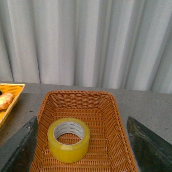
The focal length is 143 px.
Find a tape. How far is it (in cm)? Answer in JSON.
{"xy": [68, 149], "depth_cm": 32.9}
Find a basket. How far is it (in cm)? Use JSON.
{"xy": [112, 141], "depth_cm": 38.0}
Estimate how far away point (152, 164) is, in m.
0.07
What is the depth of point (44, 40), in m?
0.62
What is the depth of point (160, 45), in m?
0.56
